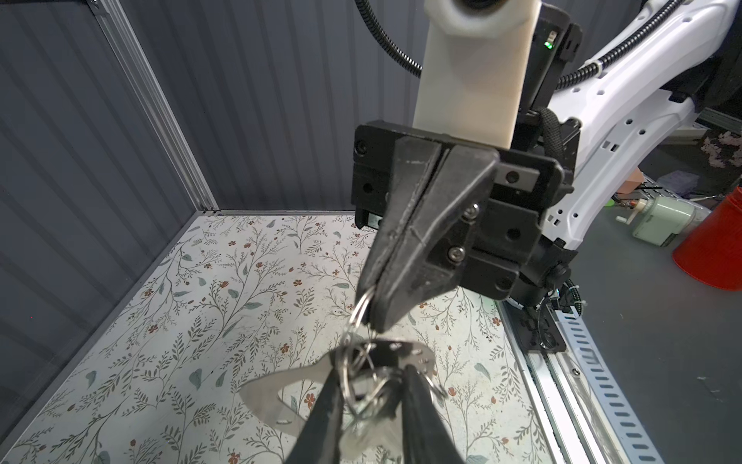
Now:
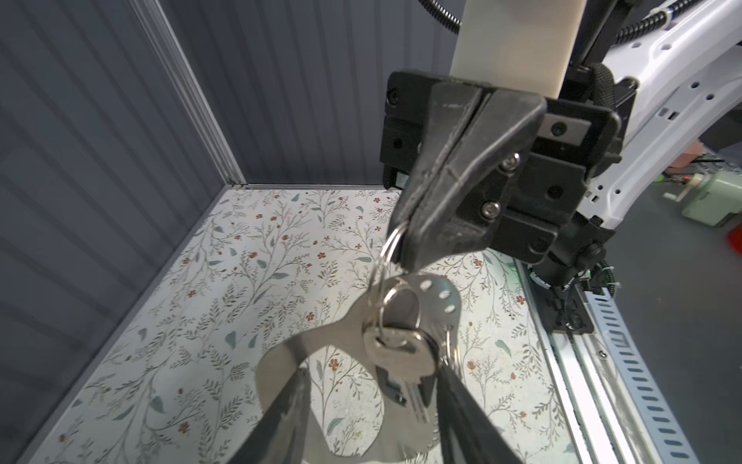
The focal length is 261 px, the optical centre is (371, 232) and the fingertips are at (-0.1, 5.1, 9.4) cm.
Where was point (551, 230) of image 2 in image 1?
[513, 269]
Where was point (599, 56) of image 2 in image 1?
[544, 100]
